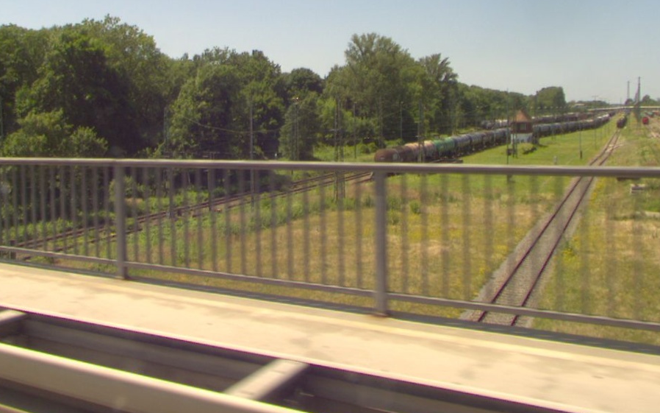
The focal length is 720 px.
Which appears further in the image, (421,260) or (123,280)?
(421,260)

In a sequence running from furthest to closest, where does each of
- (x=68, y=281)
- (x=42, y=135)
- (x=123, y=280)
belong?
(x=42, y=135)
(x=123, y=280)
(x=68, y=281)

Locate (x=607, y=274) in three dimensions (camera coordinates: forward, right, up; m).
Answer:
(45.17, 15.83, -3.66)

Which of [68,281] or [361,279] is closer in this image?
[68,281]

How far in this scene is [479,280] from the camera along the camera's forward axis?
44215 mm

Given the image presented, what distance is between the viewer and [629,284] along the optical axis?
42.7m

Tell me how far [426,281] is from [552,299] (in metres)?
6.58

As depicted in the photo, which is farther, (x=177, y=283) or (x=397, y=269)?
(x=397, y=269)

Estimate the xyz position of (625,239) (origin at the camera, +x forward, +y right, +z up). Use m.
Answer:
(57.90, 21.63, -2.22)

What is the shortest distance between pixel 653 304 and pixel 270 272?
67.2 feet

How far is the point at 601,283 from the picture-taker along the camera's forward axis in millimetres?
42781

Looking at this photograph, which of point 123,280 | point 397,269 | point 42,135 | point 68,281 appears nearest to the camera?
point 68,281

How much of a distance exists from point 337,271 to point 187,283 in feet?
30.8

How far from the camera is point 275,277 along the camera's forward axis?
144 ft

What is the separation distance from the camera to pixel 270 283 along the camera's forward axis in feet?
140

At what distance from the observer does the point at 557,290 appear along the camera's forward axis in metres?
42.4

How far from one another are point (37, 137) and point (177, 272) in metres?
30.0

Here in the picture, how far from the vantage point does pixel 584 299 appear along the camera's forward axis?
39814 millimetres

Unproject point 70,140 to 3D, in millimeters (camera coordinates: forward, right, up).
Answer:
(68539, -25736, 6207)

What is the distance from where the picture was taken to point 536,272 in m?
48.4

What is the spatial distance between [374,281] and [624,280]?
13552 millimetres

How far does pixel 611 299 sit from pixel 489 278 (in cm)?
789

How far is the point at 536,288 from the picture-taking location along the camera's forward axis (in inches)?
1719
